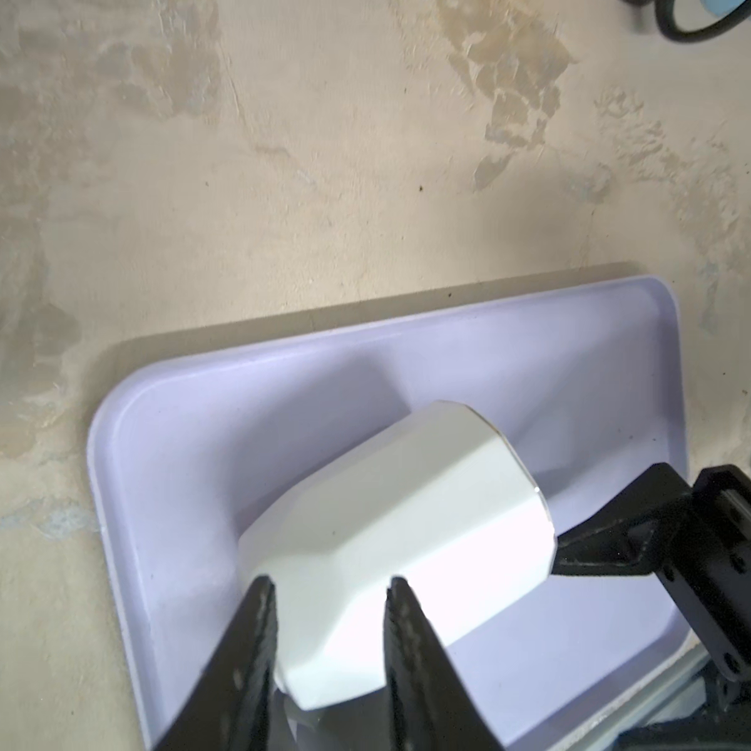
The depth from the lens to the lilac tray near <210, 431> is 189mm.
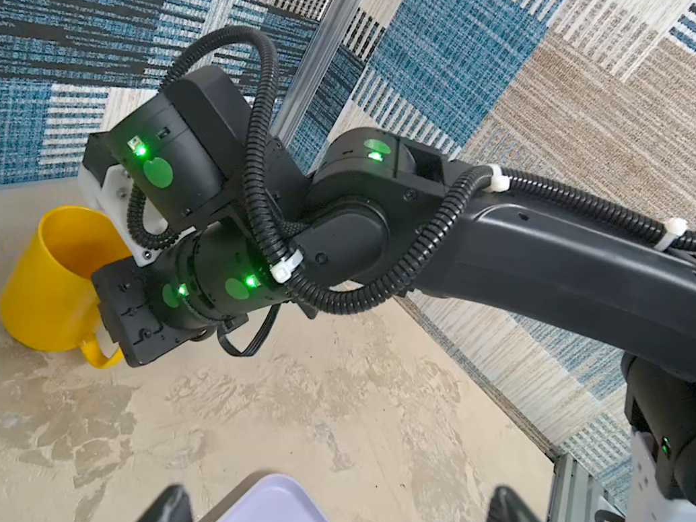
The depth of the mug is 349mm.
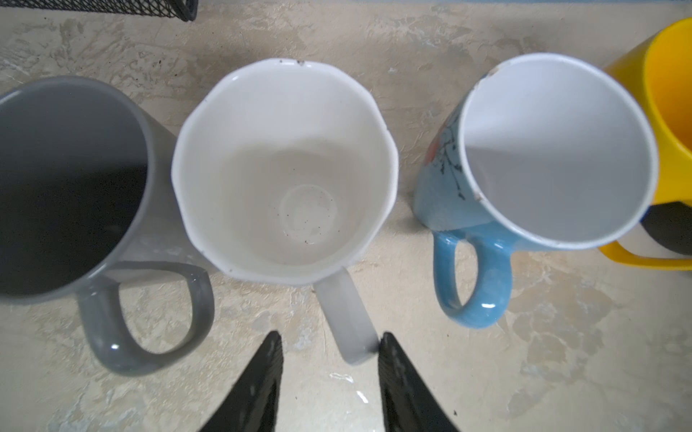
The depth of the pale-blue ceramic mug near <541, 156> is 128mm.
